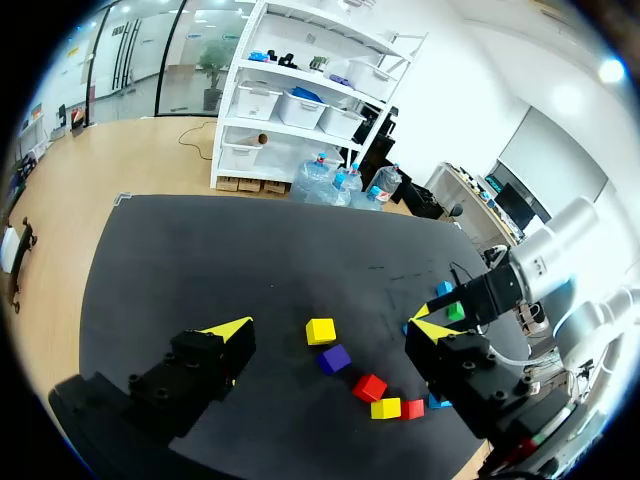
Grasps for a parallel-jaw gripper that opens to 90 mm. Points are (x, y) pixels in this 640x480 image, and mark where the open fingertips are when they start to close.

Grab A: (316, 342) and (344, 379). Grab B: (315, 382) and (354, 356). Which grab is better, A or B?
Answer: B

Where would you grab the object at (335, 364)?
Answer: [[309, 375], [349, 347]]

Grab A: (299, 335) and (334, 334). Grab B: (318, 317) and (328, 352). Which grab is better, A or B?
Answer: A

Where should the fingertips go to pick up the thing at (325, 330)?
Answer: [[296, 327], [337, 333]]

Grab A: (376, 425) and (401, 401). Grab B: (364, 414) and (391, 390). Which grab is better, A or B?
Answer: B

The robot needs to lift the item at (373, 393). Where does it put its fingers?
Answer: [[356, 413], [388, 381]]

